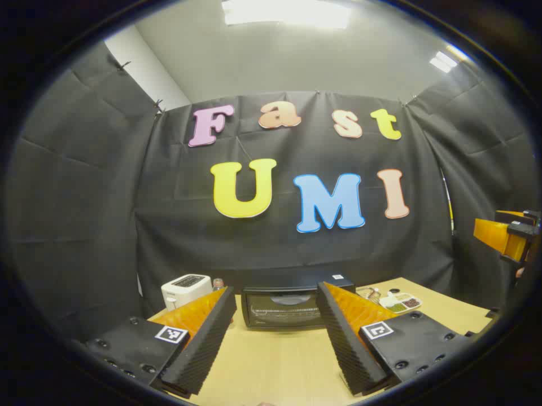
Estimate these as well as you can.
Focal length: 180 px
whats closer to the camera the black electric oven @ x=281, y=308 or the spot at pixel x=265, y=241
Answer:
Comparing how far the black electric oven @ x=281, y=308 and the spot at pixel x=265, y=241 are from the camera, the nearer is the black electric oven @ x=281, y=308.
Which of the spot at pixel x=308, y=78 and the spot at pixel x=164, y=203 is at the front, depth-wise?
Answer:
Of the spot at pixel x=308, y=78 and the spot at pixel x=164, y=203, nearest the camera position is the spot at pixel x=164, y=203.
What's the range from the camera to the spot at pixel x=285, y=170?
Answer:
Seen from the camera, the spot at pixel x=285, y=170 lies at a depth of 95.4 cm.
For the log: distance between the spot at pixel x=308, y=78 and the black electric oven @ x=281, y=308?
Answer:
Between the spot at pixel x=308, y=78 and the black electric oven @ x=281, y=308, the distance is 245.9 cm.
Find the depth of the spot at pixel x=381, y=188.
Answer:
The range from the camera to the spot at pixel x=381, y=188 is 91.0 cm.
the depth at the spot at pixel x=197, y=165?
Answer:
The z-distance from the camera to the spot at pixel x=197, y=165 is 98.8 cm.
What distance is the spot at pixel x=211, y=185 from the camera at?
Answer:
The spot at pixel x=211, y=185 sits 95.5 cm from the camera.
